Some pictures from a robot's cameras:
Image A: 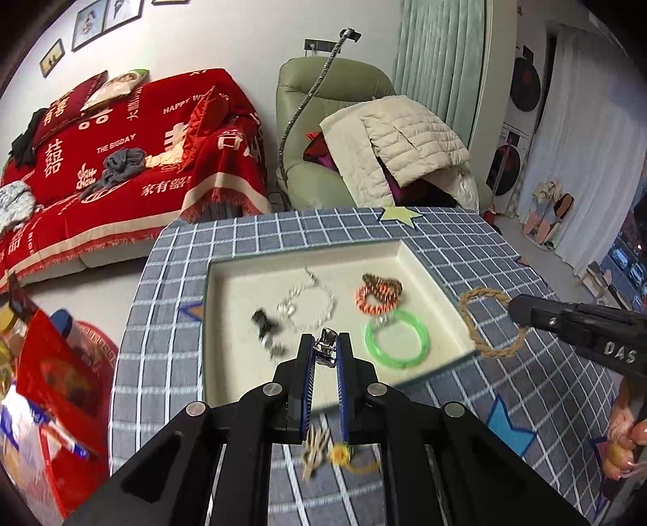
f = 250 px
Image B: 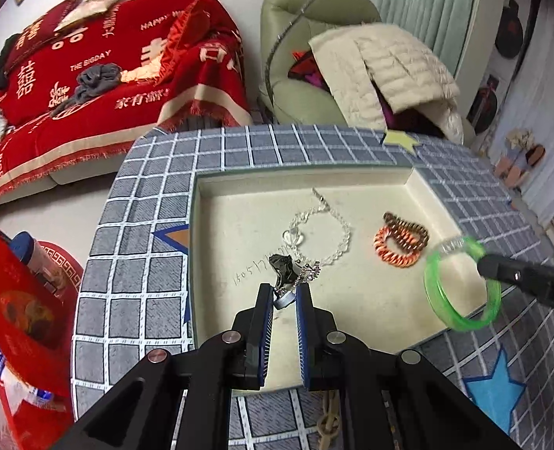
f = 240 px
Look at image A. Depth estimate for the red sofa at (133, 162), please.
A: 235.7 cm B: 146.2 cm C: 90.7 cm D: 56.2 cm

C: 90.7 cm

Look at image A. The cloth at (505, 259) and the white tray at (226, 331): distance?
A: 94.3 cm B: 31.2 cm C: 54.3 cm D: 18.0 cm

C: 54.3 cm

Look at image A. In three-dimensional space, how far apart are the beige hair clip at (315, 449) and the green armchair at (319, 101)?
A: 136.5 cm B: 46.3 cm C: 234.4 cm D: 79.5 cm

A: 136.5 cm

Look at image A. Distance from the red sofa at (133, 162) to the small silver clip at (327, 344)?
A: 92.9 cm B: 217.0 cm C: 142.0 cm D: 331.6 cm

C: 142.0 cm

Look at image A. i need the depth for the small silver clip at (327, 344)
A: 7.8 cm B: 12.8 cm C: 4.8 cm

B: 12.8 cm

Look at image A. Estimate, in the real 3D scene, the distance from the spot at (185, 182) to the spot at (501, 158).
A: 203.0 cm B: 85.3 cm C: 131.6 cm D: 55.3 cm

A: 203.0 cm

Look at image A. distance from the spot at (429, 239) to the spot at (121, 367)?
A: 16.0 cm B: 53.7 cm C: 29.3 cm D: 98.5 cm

B: 53.7 cm

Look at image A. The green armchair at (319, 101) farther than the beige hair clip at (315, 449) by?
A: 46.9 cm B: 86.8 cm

B: 86.8 cm

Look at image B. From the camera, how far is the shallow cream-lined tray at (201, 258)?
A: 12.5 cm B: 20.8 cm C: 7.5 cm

B: 20.8 cm

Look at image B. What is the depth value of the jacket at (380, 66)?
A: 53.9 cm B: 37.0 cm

A: 53.9 cm

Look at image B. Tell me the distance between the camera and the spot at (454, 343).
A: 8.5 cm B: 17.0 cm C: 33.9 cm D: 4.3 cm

B: 17.0 cm

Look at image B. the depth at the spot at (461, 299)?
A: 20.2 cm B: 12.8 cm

A: 20.2 cm

